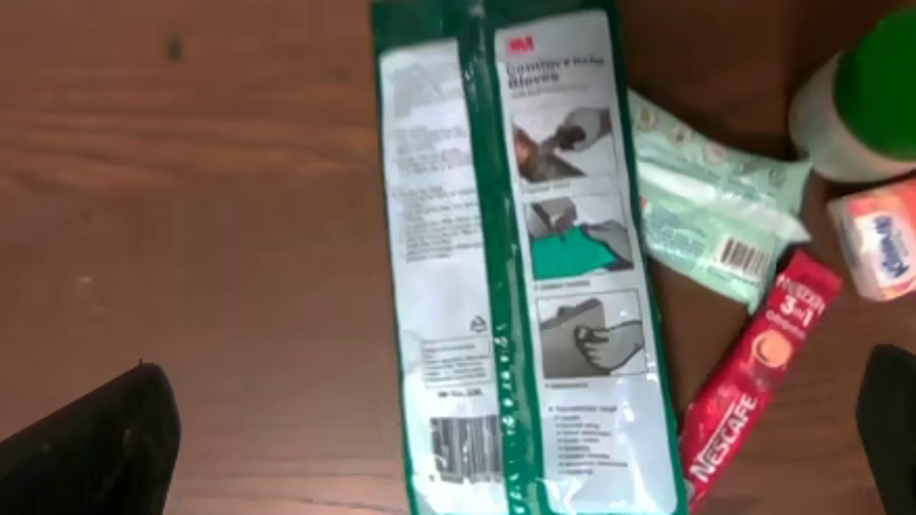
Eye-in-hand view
Operator: The barcode at x=464, y=438: offset from the fingertips, in the hand frame? No need to be exact.
Robot: left: 20 mm, then down: 186 mm, then forward: 173 mm
Operator: What's the approach-axis offset to the pale green packet at x=720, y=194 from the fingertips? No need to be exact.
Robot: 231 mm
Operator: how far do the fingers have to go forward to get to the package at x=539, y=422
No need to be exact.
Robot: 173 mm
Operator: To get my fingers lined up with the pale green packet at x=720, y=194, which way and how far do I move sideways? No need to be exact.
Robot: right: 107 mm
Operator: Would the jaws have to travel up or down in the wrist-cam image to be aimed directly at the package at x=539, y=422?
Robot: down
Operator: Give the lateral move that would center the gripper on the package at x=539, y=422. No need to be exact.
Robot: right: 16 mm
